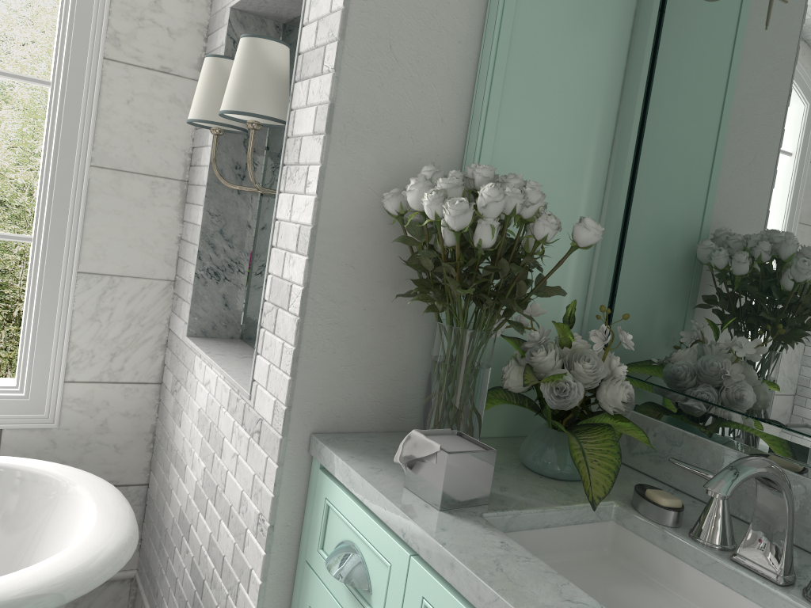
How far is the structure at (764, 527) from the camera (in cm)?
115.3
